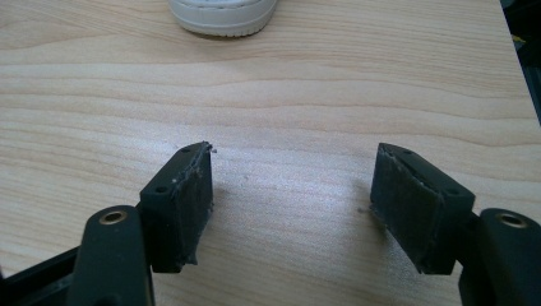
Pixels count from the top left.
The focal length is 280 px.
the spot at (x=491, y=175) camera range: 11 cm
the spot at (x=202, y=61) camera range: 14 cm
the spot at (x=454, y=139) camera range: 12 cm
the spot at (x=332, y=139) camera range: 12 cm
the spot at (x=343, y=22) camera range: 16 cm
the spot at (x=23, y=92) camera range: 13 cm
